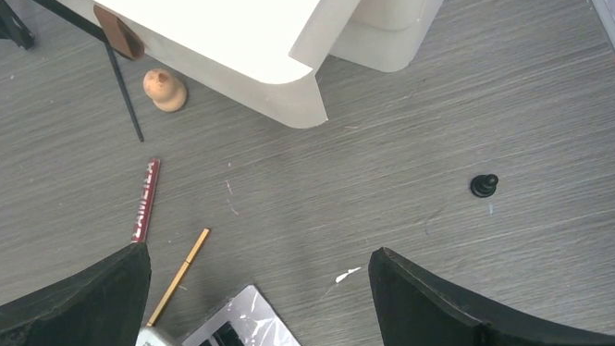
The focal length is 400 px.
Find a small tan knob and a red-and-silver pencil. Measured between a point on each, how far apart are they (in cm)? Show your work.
Small tan knob: at (166, 91), depth ≈ 41.1 cm
Red-and-silver pencil: at (152, 169), depth ≈ 43.3 cm
Difference across the image ≈ 8.1 cm
Depth difference = 43.3 - 41.1 = 2.2 cm
Straight-line distance = √(difference across the image² + depth difference²) = √(8.1² + 2.2²) = 8.4 cm
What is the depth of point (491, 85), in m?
0.379
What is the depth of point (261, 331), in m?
0.389
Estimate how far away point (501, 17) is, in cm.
38.7
